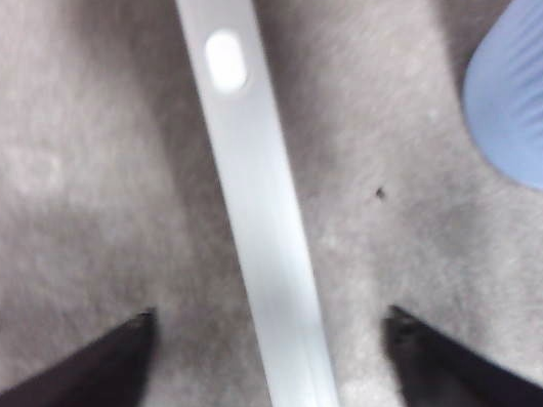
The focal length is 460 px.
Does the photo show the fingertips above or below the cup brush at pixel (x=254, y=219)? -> Below.
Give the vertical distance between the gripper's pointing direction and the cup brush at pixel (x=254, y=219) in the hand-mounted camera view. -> 31 mm up.
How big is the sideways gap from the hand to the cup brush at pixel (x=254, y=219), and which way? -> 4 mm left.
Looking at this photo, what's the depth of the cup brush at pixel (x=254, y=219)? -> 123 mm.
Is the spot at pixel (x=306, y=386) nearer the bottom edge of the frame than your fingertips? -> Yes.
